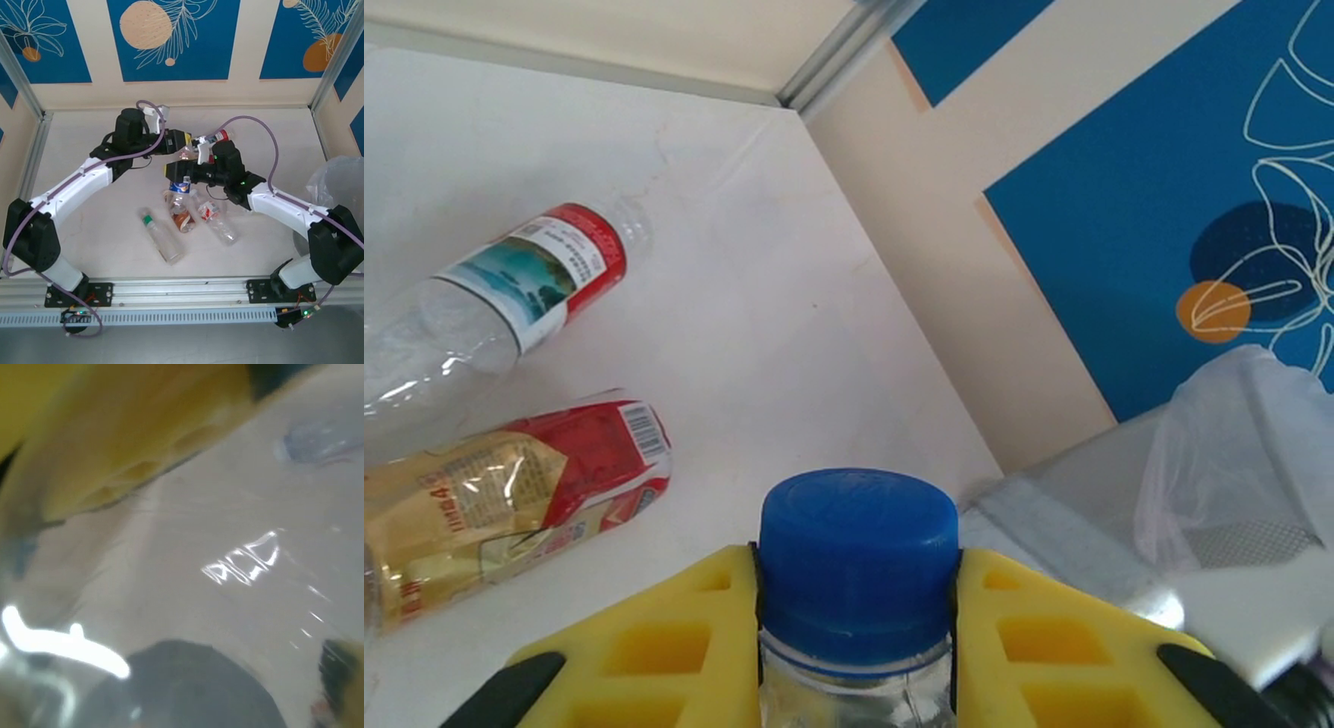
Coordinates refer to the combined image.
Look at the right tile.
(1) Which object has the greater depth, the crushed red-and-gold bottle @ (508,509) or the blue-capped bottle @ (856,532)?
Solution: The crushed red-and-gold bottle.
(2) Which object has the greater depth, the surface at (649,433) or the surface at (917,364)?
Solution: The surface at (917,364).
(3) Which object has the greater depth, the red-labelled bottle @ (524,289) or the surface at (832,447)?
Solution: The surface at (832,447).
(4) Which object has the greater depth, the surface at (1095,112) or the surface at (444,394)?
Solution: The surface at (1095,112).
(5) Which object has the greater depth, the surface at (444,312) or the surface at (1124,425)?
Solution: The surface at (1124,425).
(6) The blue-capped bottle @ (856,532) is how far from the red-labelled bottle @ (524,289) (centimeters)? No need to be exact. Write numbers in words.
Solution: Twenty-eight centimetres.
